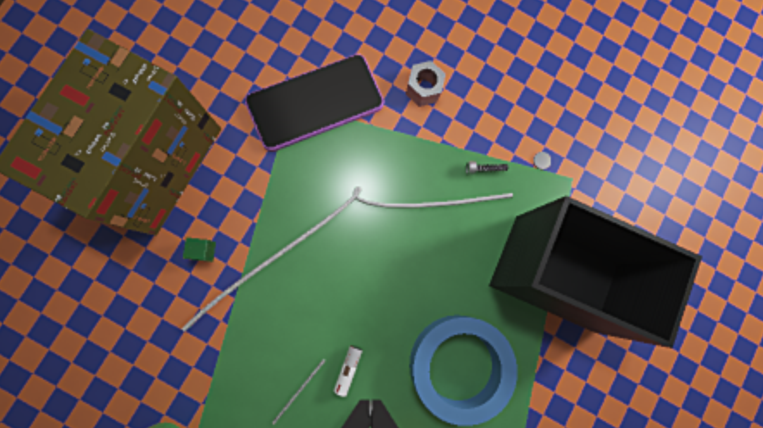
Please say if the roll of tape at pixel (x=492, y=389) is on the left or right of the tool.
Right.
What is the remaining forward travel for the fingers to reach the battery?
19.1 centimeters.
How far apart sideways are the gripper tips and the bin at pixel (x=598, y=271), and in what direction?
26.0 centimeters to the right.
